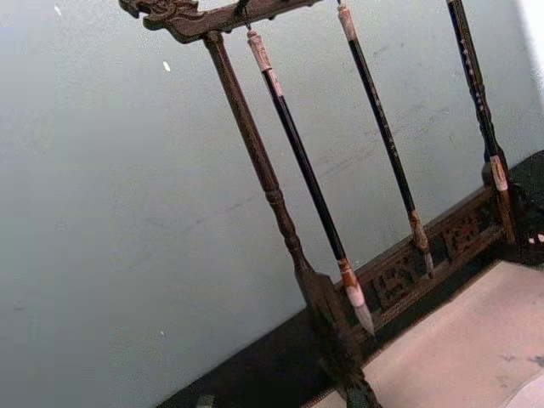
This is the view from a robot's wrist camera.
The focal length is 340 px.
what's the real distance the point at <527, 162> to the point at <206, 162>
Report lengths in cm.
The real-world distance between the point at <527, 162> and the point at <206, 162> is approximately 56.1 cm.
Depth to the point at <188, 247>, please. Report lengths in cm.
From where the picture was taken, the point at <188, 247> is about 40.2 cm away.
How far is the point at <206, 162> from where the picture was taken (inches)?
Looking through the camera, the point at <206, 162> is about 15.7 in away.
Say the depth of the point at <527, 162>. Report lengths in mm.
The depth of the point at <527, 162> is 585 mm.
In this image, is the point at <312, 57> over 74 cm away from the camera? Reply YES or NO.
NO
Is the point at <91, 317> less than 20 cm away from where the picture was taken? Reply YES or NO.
NO
